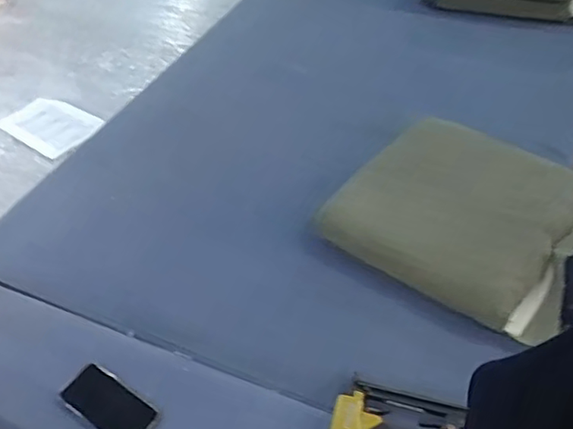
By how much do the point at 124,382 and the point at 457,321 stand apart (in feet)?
1.831

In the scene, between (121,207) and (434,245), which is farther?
(121,207)

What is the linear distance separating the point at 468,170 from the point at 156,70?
1.311 metres

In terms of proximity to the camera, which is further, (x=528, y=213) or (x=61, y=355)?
(x=528, y=213)

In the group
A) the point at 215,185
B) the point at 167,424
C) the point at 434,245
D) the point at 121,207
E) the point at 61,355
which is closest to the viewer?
the point at 167,424

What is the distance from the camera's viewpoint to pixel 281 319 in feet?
3.254

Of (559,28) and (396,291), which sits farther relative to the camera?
(559,28)

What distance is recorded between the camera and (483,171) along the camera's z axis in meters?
1.198

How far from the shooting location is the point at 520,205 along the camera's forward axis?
1143 millimetres

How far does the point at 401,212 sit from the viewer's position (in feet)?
3.635

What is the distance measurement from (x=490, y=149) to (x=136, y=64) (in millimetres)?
1353

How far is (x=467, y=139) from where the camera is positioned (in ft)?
4.195

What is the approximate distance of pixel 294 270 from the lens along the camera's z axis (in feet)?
3.452

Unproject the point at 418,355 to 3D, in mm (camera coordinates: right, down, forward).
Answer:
(212, 228, 959)

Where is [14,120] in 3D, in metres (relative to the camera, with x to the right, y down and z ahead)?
(-0.888, -0.307, 1.813)

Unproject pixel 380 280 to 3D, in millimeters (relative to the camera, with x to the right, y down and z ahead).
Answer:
(165, 117, 1046)

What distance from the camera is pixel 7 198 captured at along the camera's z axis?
4.928ft

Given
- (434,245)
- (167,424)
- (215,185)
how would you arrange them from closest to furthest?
(167,424), (434,245), (215,185)

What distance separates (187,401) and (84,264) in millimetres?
424

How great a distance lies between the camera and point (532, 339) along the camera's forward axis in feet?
3.165

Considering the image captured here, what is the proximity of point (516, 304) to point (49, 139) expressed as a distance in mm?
1435

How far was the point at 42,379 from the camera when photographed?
927mm

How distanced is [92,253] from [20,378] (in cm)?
33.5
